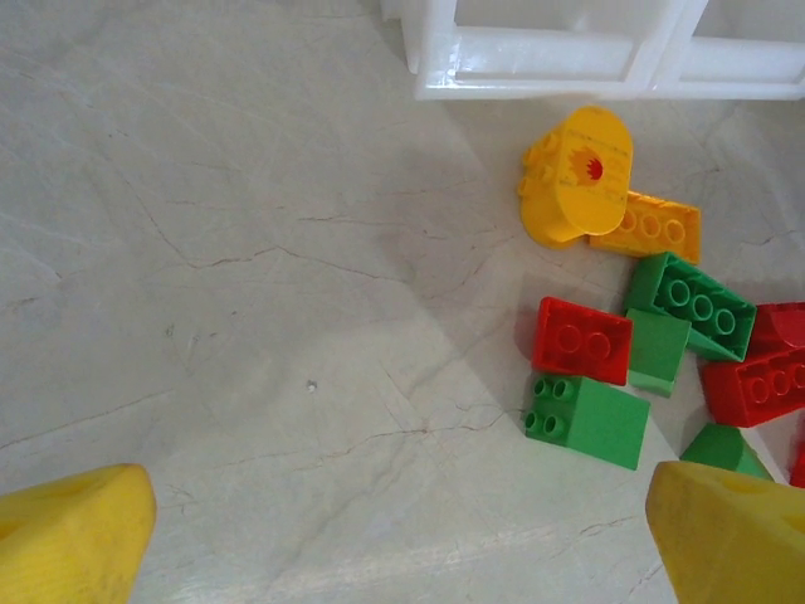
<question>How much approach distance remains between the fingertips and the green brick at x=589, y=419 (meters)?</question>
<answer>About 0.099 meters.</answer>
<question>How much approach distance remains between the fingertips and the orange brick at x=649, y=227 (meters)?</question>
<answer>About 0.185 meters.</answer>
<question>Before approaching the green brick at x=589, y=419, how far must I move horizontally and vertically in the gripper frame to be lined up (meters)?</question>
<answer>0.082 meters to the right, then 0.064 meters down.</answer>
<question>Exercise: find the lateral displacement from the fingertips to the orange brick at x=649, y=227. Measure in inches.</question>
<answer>5.3 inches to the right.</answer>
